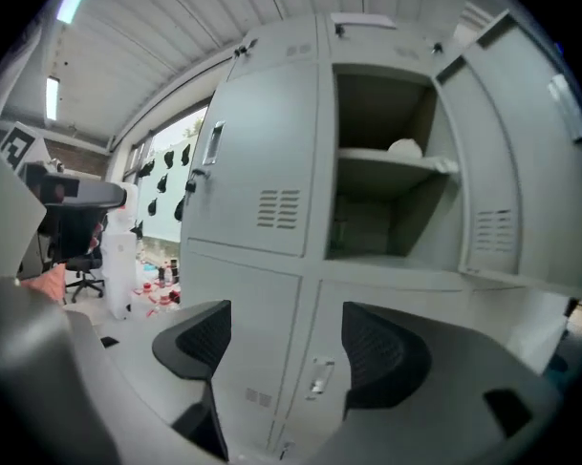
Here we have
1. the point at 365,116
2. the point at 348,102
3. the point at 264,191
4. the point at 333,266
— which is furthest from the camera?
the point at 365,116

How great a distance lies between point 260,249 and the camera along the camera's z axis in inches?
8.91

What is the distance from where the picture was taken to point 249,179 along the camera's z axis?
0.23 meters

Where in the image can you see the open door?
(518, 204)

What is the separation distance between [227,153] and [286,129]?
0.400 ft

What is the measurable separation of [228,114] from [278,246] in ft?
1.03

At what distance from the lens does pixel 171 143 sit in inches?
53.74

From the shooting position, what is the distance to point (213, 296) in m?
0.25

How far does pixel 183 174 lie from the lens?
49.91 inches

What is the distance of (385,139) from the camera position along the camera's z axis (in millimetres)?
471

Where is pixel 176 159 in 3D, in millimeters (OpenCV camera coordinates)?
(-1357, -865, 1316)

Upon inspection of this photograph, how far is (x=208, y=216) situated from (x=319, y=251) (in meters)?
0.21

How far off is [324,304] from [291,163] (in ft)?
0.73

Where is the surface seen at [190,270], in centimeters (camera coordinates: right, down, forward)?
(-21.4, 8.3, 26.5)

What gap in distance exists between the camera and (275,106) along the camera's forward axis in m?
0.22

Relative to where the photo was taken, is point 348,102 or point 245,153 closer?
point 245,153

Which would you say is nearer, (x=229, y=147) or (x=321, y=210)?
(x=321, y=210)

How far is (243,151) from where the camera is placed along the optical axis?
0.24 meters
